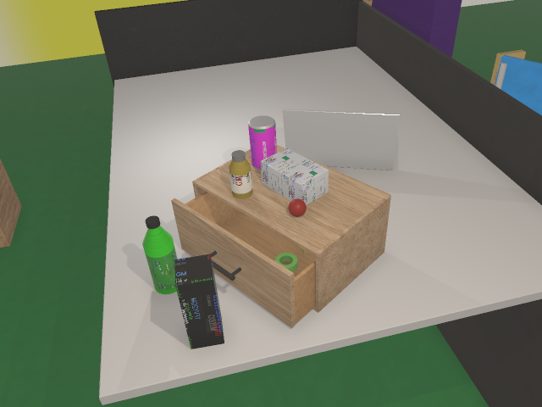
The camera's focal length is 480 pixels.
> How far is the laptop at pixel (343, 137) from me, looking through this camera (centimetres)?
The laptop at pixel (343, 137) has a depth from the camera of 143.9 centimeters.
> How much distance separates the camera from the ball at pixel (297, 208) (centimetres)?
From the viewpoint of this photo, the ball at pixel (297, 208) is 103.6 centimeters away.
> What's the camera's distance to the box at pixel (199, 301) (centimetres)?
Seen from the camera, the box at pixel (199, 301) lies at a depth of 92.8 centimeters.
> Depth check: which is nearer the camera, the spot at (363, 248) or the spot at (508, 92)?
Out of the spot at (363, 248) and the spot at (508, 92), closest to the camera is the spot at (363, 248).
> How much distance separates the camera from the spot at (196, 357) (centimetres)?
In camera coordinates, the spot at (196, 357) has a depth of 99.2 centimeters.
> From the camera, how far is the spot at (123, 115) (centimetres)?
Along the camera's viewing axis, the spot at (123, 115) is 190.7 centimeters out.
